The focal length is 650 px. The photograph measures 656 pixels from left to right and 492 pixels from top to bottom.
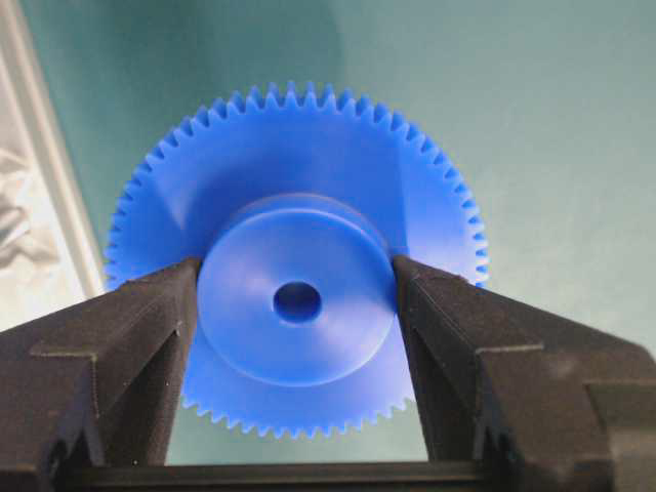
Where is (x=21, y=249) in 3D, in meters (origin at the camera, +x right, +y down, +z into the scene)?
(-0.109, 0.003, 0.241)

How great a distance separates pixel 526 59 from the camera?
0.25 m

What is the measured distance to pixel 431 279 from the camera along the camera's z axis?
13.9 cm

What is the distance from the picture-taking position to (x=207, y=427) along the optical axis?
312mm

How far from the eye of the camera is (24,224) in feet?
0.79

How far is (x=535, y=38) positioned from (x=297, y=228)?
14.7cm

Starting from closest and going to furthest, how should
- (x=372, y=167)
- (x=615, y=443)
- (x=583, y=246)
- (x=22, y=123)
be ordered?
(x=615, y=443) < (x=372, y=167) < (x=22, y=123) < (x=583, y=246)

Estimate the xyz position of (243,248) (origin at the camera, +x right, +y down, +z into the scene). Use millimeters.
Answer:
(-17, 2, 151)

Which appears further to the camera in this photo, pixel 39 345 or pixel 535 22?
pixel 535 22

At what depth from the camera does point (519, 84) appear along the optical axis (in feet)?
0.82

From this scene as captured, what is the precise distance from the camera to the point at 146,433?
12.8 cm

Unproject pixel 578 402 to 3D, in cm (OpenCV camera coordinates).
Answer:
(3.5, 2.1, 8.6)

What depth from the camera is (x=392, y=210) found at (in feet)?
0.55

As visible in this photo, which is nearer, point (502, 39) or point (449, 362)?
point (449, 362)

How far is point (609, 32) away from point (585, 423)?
207 millimetres

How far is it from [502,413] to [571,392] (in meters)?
0.01

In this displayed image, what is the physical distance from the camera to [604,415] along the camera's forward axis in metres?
0.08

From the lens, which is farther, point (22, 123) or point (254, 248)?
point (22, 123)

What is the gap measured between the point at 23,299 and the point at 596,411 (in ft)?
0.74

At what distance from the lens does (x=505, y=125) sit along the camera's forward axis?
0.845 feet

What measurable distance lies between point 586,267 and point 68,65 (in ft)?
0.75

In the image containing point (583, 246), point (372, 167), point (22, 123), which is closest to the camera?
point (372, 167)
